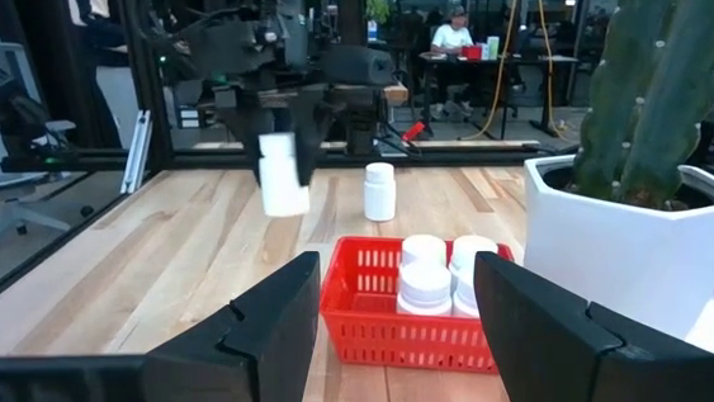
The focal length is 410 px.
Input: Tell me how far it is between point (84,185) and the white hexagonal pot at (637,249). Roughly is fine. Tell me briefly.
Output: 3.4 meters or so.
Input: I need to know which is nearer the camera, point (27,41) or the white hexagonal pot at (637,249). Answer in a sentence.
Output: The white hexagonal pot at (637,249) is nearer.
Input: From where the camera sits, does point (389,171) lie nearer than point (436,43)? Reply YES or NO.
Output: YES
